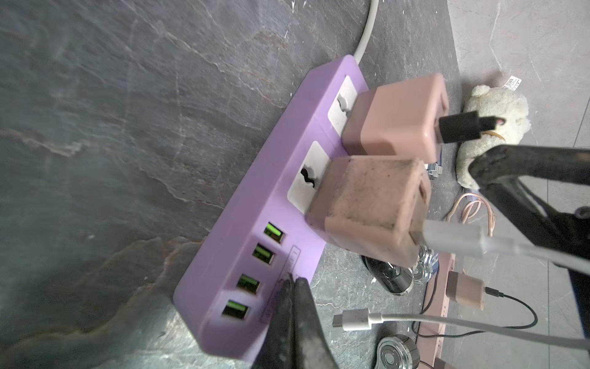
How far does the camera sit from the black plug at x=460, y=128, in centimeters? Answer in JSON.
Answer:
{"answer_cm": 9.0}
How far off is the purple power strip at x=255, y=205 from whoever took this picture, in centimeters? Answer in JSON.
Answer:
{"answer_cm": 9.2}
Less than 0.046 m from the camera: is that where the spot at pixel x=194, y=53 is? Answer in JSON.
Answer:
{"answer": false}
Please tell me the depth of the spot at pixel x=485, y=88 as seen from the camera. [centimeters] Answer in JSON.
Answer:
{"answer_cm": 51.3}
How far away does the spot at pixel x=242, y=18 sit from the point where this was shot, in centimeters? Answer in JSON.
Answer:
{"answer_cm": 10.9}
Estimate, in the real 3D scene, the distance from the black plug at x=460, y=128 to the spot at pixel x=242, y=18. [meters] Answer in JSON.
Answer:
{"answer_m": 0.117}
